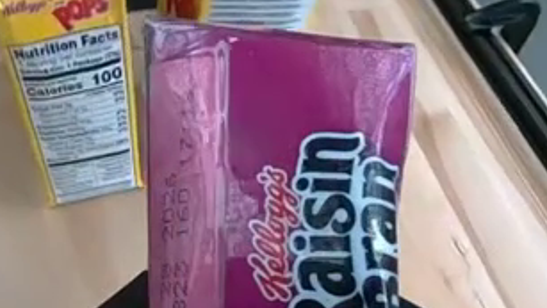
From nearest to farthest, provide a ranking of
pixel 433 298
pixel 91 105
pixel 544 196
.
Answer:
1. pixel 91 105
2. pixel 433 298
3. pixel 544 196

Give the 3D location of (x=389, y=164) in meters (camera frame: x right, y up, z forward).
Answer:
(0.015, -0.002, 0.081)

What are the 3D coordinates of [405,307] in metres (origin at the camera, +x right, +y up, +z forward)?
(0.019, -0.023, 0.088)

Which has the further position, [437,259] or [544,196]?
[544,196]

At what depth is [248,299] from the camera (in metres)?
0.07

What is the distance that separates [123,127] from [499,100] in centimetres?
41.8

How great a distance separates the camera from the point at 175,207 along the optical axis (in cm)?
7.5

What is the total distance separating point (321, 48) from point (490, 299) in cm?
39.0

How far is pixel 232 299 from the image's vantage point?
7.2cm

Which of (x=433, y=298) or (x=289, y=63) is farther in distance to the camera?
(x=433, y=298)

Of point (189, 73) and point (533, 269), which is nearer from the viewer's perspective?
point (189, 73)

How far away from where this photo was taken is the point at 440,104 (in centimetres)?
53.6

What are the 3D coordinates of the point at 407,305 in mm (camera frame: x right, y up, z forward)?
(20, -23, 89)

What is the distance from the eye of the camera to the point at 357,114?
8.1 centimetres

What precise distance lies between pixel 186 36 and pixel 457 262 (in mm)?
400

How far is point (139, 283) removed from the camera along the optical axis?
9.2 centimetres

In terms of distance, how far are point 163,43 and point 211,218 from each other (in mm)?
25

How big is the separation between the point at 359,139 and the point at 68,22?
127 mm

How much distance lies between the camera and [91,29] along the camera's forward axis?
7.13 inches

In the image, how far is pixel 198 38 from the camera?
7.9 centimetres

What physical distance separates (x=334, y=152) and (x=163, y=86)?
0.97 inches

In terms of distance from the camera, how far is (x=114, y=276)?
0.770 ft

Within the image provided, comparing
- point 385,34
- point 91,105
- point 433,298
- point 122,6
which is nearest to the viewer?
point 122,6
